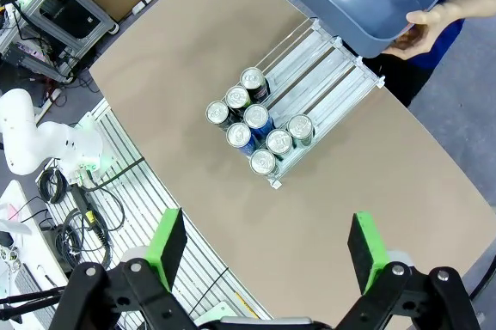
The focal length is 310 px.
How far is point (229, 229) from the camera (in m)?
0.743
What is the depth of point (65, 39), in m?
1.659
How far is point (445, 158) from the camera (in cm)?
68.4
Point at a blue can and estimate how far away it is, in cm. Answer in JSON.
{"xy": [258, 119], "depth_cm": 63.4}
